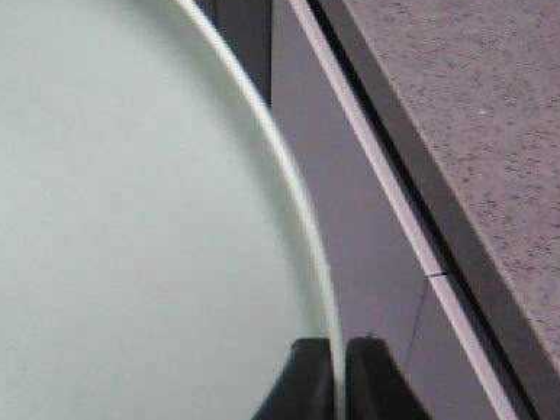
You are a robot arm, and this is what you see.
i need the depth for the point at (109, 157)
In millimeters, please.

143mm.

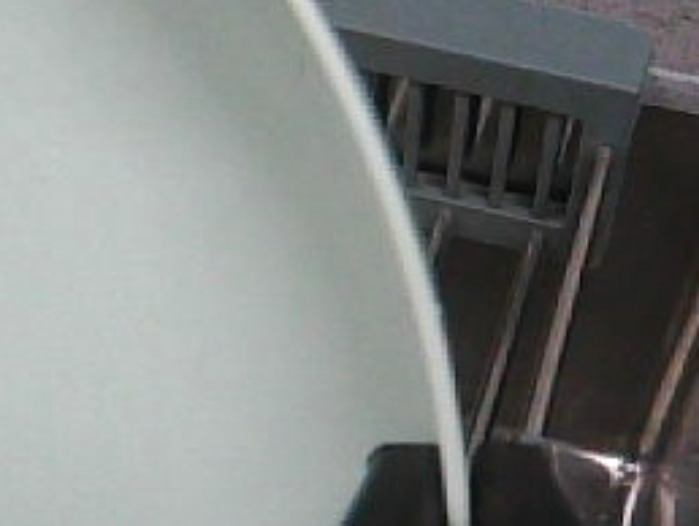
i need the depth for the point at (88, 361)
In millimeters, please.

145mm.

